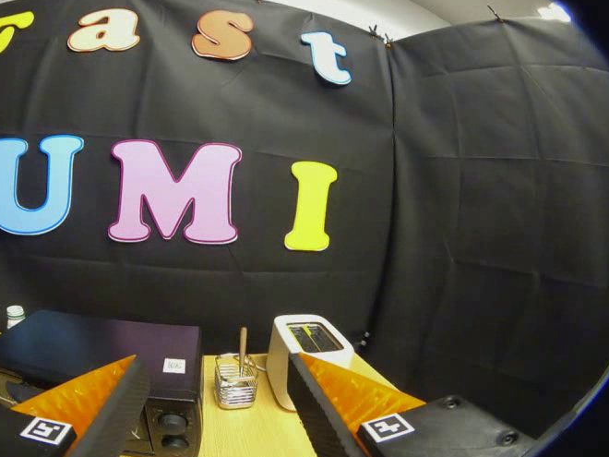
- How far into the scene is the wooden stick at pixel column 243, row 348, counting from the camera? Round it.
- About 57 centimetres
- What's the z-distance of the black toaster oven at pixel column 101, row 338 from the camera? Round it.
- About 35 centimetres
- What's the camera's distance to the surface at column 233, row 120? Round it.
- About 82 centimetres
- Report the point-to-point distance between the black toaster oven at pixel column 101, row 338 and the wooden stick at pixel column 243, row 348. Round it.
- About 30 centimetres
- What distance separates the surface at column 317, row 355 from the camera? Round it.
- About 47 centimetres
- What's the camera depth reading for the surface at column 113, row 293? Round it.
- About 68 centimetres
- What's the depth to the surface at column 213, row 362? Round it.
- About 64 centimetres
